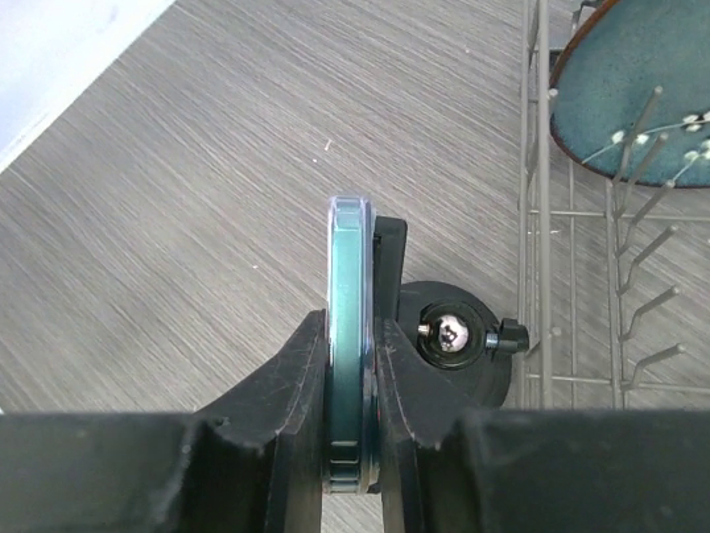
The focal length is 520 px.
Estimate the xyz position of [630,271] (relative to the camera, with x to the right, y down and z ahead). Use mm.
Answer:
(191, 3, 354)

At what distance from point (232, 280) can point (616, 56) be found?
29.9 centimetres

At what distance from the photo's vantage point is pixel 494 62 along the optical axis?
1.415ft

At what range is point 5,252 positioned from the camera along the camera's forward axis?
0.458 meters

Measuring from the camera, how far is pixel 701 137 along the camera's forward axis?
0.306 meters

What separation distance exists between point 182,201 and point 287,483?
41.4cm

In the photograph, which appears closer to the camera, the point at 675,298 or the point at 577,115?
the point at 577,115

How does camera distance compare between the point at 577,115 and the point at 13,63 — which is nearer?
the point at 577,115

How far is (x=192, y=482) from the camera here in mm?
37

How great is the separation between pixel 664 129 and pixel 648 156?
17mm

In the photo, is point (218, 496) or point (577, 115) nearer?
point (218, 496)

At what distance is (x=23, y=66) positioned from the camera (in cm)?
51.8

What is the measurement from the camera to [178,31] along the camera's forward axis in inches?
19.89

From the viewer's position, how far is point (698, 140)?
308 mm

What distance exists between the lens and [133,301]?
42.0 cm

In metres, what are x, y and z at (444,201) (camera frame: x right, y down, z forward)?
(0.069, -0.051, 0.399)

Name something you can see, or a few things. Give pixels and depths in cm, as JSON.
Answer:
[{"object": "phone", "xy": [349, 298], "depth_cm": 11.8}]

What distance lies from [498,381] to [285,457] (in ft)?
0.976
